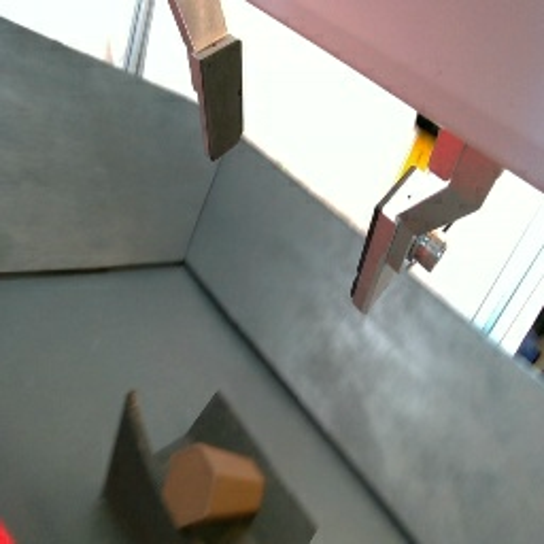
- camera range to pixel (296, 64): 63.8 cm
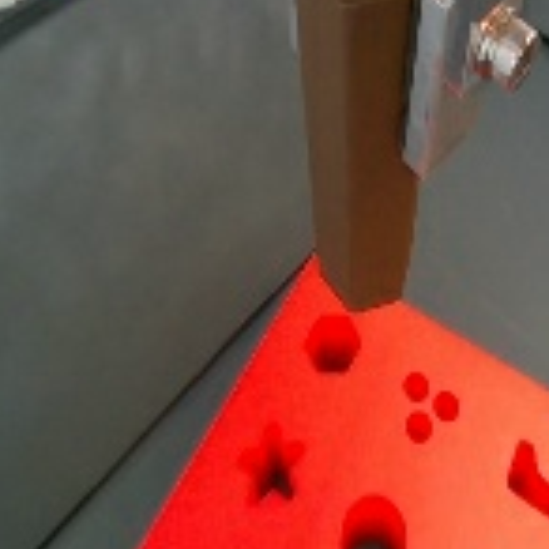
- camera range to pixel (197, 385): 43.8 cm
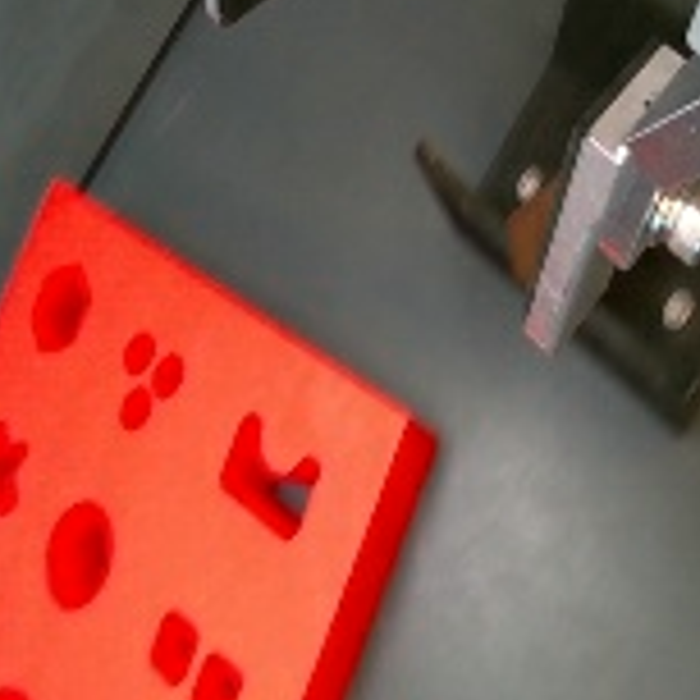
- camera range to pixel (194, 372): 33.1 cm
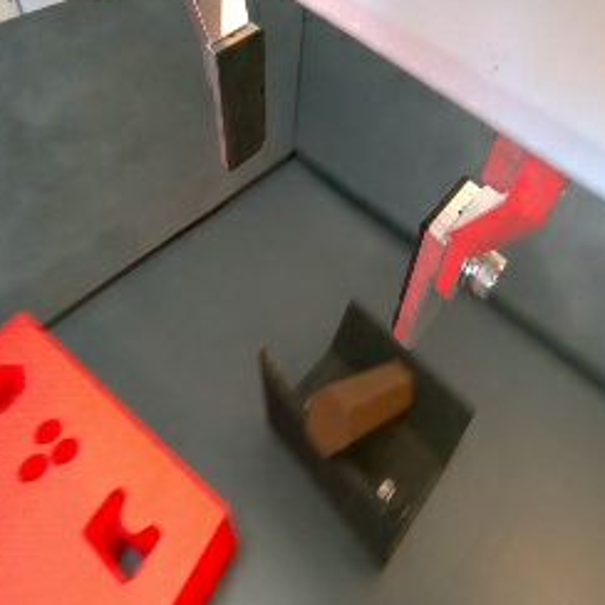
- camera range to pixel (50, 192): 37.4 cm
